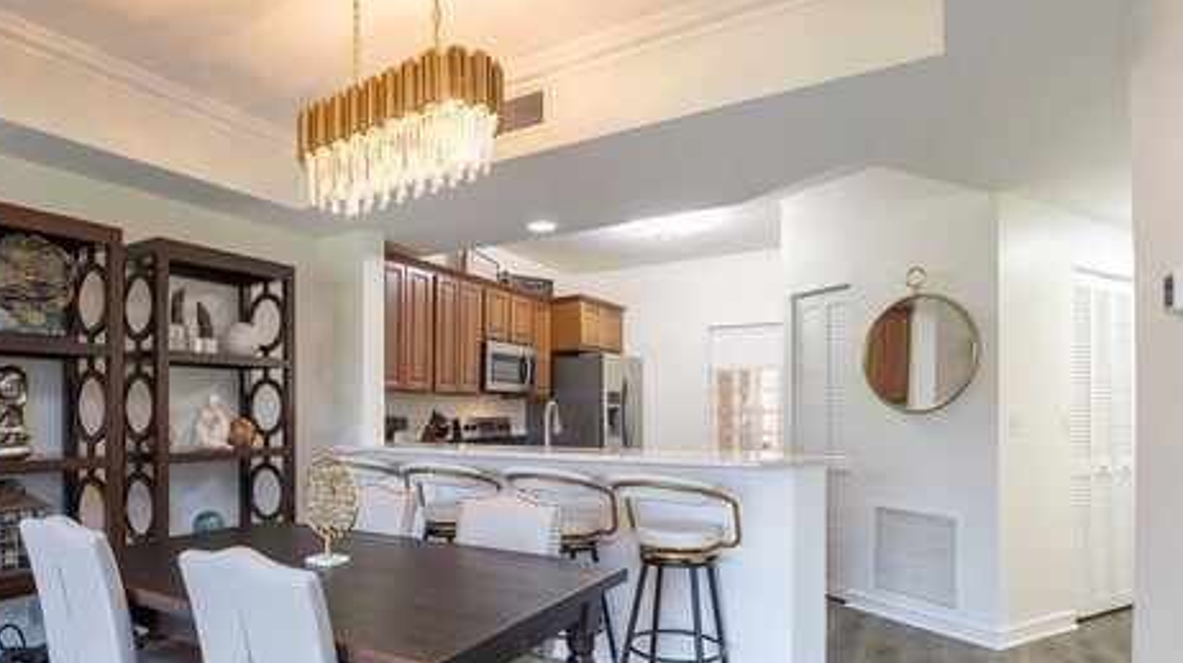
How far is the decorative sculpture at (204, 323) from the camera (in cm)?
356.6
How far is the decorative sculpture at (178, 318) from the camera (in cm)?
346.1
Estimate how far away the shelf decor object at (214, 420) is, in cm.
351.0
